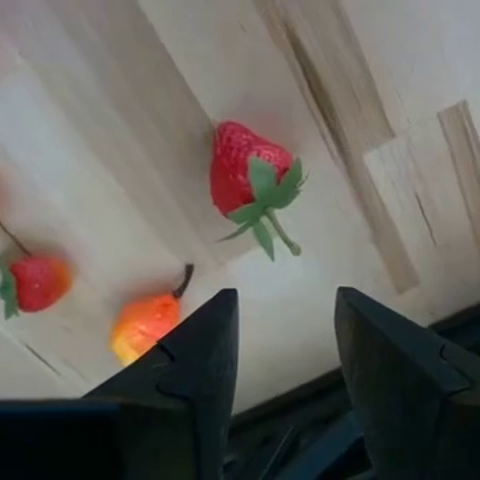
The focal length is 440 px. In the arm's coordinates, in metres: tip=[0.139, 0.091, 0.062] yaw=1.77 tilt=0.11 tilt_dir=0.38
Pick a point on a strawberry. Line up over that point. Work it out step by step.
Strawberry: pixel (251, 171)
Spot straight below the gripper: (276, 200)
Offset right in the picture ≈ -0.011 m
Offset up in the picture ≈ 0.023 m
Picture right, in the arm's axes = (cos(yaw), sin(yaw)) = (cos(1.77), sin(1.77)) = (-0.198, 0.980)
Picture up, in the arm's axes = (-sin(yaw), cos(yaw)) = (-0.980, -0.198)
Move = offset right × picture right + offset up × picture up = -0.011 × (-0.198, 0.980) + 0.023 × (-0.980, -0.198) = (-0.020, -0.015) m
Target = tip + move = (0.139, 0.091) + (-0.020, -0.015) = (0.119, 0.076) m
Distance to move = √((-0.020)² + (-0.015)²) = 0.025 m
Already lined up (within 0.02 m)? 0.025 ≥ 0.02, so no
